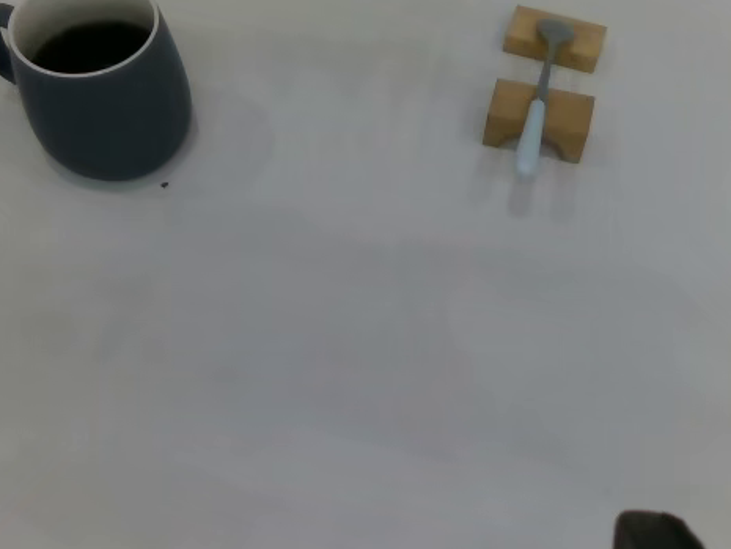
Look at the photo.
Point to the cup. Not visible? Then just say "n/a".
(107, 106)

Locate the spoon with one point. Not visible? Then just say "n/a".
(535, 117)

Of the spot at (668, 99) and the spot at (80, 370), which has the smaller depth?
spot at (80, 370)

